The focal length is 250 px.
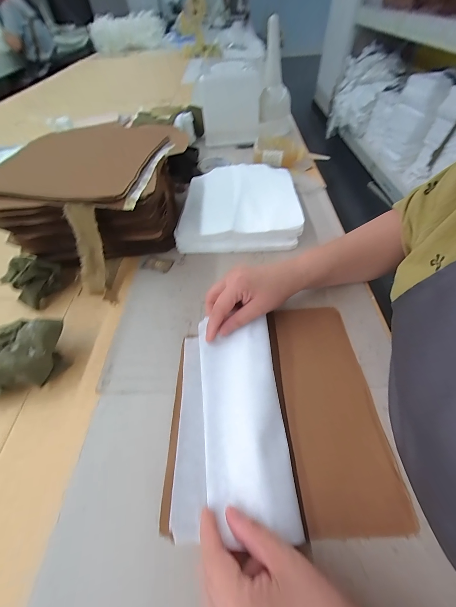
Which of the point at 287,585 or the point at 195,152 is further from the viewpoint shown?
the point at 195,152

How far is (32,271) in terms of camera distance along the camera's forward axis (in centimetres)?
35.7

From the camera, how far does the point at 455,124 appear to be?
1421 millimetres

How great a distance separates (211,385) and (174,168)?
21.01 inches

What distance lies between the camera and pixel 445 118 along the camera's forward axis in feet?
4.79

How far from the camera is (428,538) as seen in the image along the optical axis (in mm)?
209

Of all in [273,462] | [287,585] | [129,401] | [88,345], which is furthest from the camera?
[88,345]

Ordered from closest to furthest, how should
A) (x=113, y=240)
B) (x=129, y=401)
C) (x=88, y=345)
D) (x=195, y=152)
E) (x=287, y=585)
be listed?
(x=287, y=585) < (x=129, y=401) < (x=88, y=345) < (x=113, y=240) < (x=195, y=152)

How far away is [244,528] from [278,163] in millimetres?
663

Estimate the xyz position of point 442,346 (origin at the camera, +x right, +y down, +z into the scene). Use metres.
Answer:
(0.170, 0.034, 0.200)

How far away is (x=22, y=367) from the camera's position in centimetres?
27.8

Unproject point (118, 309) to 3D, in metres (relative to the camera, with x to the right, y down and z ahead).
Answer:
(-0.164, 0.008, 0.377)

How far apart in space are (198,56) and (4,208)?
2.27 meters

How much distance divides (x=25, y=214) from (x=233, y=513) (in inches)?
16.87

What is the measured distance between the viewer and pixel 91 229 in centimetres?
35.6

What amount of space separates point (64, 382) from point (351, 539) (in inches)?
13.42

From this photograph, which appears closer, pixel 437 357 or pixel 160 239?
pixel 437 357

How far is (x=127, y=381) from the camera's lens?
30.5cm

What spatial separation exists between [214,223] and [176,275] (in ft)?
0.47

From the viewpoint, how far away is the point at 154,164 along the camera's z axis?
15.59 inches

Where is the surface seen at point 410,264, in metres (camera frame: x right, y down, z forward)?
(0.201, -0.043, 0.278)

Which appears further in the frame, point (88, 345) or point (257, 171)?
point (257, 171)

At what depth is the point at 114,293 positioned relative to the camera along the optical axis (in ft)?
1.31
